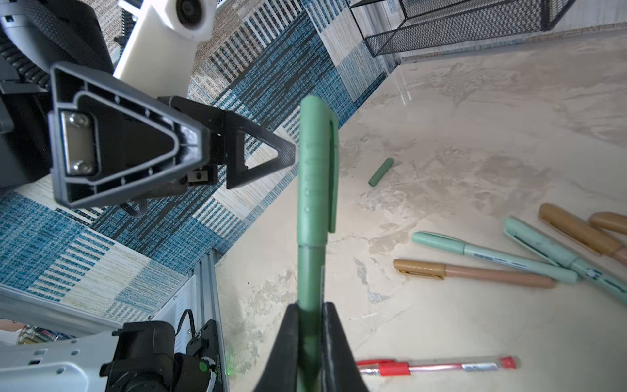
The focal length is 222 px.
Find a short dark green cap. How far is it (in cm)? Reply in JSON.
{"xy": [380, 172], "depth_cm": 38.9}
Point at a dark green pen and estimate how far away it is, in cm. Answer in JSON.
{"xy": [310, 271], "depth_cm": 8.6}
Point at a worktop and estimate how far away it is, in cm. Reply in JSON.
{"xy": [475, 322], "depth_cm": 21.0}
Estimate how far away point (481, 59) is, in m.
0.422
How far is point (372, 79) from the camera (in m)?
0.666
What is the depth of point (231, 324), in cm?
40.4
